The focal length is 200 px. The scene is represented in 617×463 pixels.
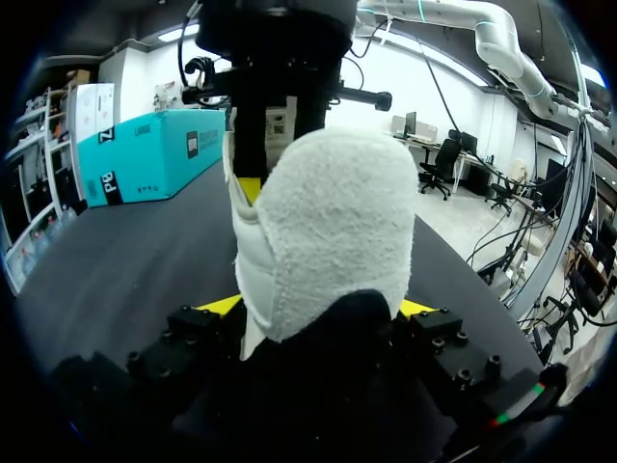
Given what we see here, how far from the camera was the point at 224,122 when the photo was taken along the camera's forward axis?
0.558 metres

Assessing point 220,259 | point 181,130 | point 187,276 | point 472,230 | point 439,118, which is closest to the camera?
point 187,276

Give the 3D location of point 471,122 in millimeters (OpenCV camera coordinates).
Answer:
(3315, -2193, 2832)

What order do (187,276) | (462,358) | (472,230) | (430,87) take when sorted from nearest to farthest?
(462,358) < (187,276) < (472,230) < (430,87)

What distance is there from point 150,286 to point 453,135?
3.262 meters

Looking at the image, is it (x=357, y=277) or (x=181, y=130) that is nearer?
(x=357, y=277)

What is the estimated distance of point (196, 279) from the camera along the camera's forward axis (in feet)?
0.487

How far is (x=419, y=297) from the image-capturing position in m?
0.147

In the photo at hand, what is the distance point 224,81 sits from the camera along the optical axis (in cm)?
9.7

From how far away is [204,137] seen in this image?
1.381 ft

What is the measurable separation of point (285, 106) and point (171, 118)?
0.908 ft

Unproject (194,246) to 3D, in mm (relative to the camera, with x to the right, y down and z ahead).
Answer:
(-125, 20, 187)

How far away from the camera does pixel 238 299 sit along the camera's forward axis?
95 millimetres

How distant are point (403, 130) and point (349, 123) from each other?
3.221 ft

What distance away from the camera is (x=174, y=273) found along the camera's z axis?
0.149 meters

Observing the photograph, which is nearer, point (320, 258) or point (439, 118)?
point (320, 258)

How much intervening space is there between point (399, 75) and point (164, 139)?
147.94 inches

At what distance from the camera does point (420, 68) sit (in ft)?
7.989

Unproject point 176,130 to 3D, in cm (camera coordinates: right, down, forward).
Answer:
(-24.9, -17.6, 27.9)

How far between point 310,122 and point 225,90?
0.206 ft

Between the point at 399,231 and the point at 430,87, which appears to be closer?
the point at 399,231

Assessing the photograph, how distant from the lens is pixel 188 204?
276 mm
